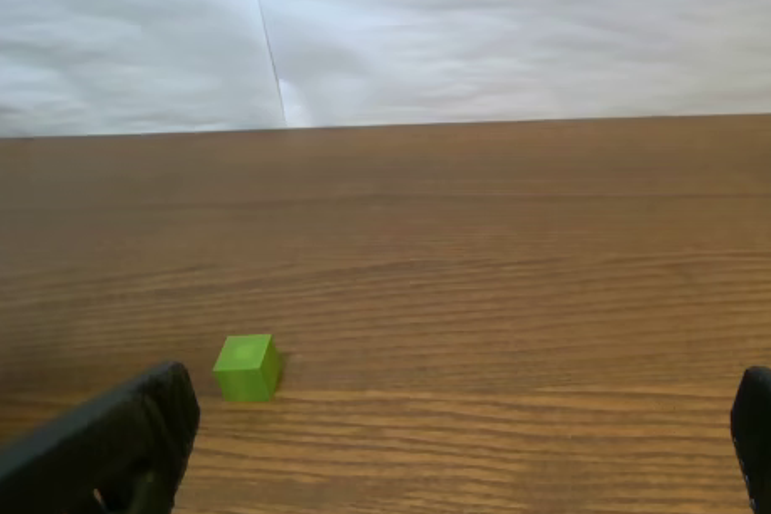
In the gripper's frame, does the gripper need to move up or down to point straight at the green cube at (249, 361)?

Shift down.

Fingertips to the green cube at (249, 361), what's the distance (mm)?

246 mm from the fingertips.

